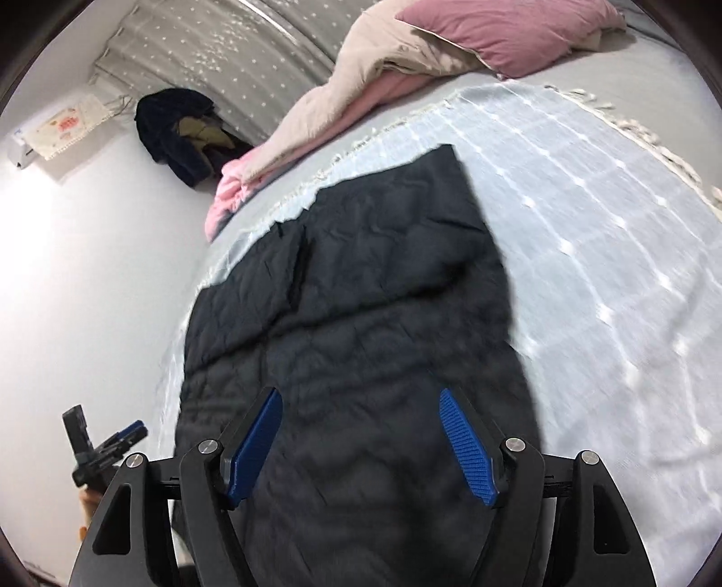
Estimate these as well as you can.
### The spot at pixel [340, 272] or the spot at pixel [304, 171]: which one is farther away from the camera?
the spot at pixel [304, 171]

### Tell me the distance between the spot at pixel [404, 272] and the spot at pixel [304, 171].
22.6 in

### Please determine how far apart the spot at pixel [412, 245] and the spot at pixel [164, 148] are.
80.1 in

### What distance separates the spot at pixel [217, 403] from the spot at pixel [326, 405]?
8.4 in

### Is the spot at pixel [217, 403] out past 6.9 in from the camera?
yes

